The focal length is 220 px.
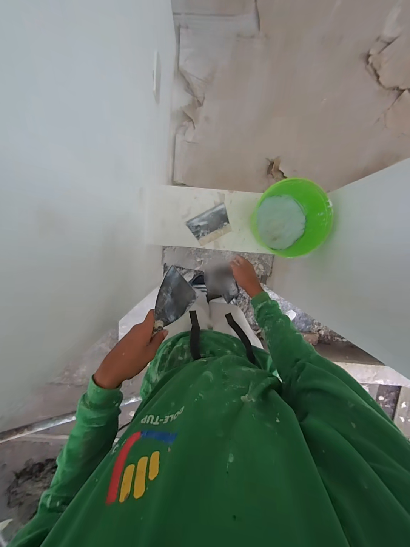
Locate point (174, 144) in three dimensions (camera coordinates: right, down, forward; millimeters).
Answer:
(-144, -610, 1036)

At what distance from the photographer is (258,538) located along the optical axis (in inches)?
6.43

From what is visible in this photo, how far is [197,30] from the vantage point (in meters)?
0.984

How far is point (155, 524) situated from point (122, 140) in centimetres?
66.0

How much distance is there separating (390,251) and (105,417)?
0.560 meters

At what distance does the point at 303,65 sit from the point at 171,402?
54.90 inches

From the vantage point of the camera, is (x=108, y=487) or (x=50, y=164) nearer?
(x=108, y=487)

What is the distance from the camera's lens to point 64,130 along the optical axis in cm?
42.6

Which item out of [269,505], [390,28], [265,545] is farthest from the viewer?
[390,28]

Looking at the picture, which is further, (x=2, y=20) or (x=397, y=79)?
(x=397, y=79)

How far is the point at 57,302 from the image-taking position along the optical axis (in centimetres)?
43.2

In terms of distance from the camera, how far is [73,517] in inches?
7.90

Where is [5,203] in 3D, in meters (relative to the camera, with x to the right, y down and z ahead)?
(-0.295, -0.104, 0.324)

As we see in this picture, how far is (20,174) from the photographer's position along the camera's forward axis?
0.350 meters

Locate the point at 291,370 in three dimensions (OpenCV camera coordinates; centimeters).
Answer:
(16.1, 18.0, 40.8)

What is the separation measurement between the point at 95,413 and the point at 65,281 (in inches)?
10.04

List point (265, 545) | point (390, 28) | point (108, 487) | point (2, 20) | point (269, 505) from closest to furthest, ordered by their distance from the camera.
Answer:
1. point (265, 545)
2. point (269, 505)
3. point (108, 487)
4. point (2, 20)
5. point (390, 28)

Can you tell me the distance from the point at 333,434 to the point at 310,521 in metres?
0.096

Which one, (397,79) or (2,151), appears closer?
(2,151)

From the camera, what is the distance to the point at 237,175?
1.082m

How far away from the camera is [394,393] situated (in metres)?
1.769

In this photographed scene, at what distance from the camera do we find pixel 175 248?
3.766 feet

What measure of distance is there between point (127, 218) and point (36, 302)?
0.300 metres
